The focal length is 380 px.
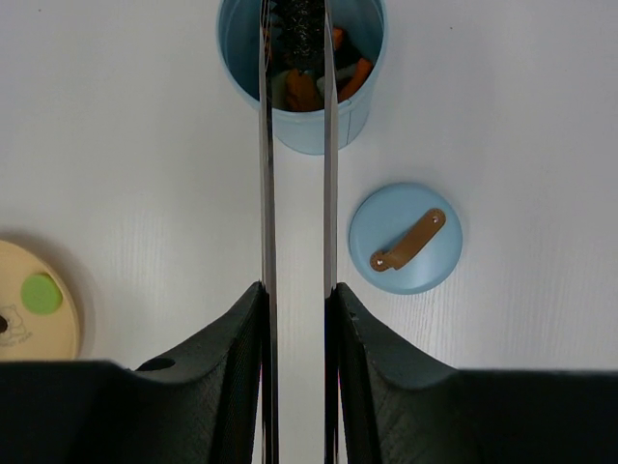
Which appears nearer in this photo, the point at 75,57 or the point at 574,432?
the point at 574,432

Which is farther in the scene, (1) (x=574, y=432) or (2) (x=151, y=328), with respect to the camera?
(2) (x=151, y=328)

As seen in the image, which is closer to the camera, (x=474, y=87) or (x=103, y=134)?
(x=474, y=87)

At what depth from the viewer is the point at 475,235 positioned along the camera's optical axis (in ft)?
1.23

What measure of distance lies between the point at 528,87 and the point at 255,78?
0.869 feet

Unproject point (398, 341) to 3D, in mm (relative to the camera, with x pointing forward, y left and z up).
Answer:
(89, -21, -25)

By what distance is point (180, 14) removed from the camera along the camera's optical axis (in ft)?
1.26

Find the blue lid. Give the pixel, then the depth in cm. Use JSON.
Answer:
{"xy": [407, 238], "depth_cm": 34.9}

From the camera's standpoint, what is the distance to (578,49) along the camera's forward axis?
35.6cm

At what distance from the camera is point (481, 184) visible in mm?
370

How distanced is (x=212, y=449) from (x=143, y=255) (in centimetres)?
37.7

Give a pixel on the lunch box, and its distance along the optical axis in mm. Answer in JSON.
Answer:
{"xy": [299, 130], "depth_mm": 270}

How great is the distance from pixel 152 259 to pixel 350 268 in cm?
21.0

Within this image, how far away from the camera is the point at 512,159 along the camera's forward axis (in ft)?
1.20

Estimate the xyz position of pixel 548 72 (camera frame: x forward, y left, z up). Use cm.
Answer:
(35.9, -23.1, 15.6)

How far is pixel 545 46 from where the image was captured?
1.174 ft

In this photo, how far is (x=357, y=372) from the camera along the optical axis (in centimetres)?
7.2

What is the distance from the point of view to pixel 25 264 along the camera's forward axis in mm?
406

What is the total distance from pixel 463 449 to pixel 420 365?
40 mm
